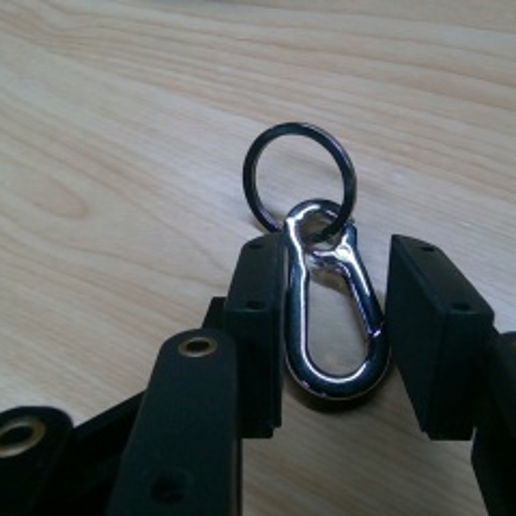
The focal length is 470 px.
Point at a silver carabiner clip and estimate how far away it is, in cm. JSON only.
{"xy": [338, 259], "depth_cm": 10.0}
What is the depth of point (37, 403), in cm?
10.6
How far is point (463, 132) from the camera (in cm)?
13.4
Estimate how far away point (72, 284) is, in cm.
11.9
